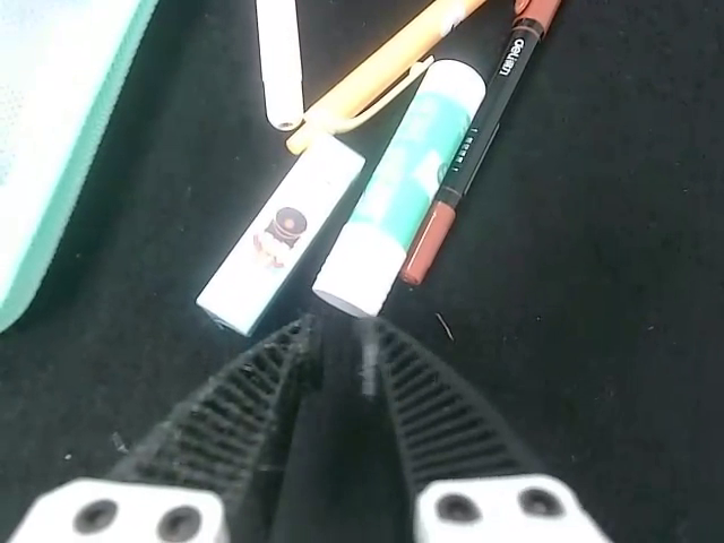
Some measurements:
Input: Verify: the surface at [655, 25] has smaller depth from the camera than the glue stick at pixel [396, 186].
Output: No
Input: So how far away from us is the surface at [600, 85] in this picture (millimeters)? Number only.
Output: 191
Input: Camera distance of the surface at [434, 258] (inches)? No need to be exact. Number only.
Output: 7
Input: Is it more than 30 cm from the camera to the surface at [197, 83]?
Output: No
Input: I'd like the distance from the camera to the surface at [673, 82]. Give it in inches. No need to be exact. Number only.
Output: 8
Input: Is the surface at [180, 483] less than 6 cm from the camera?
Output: No
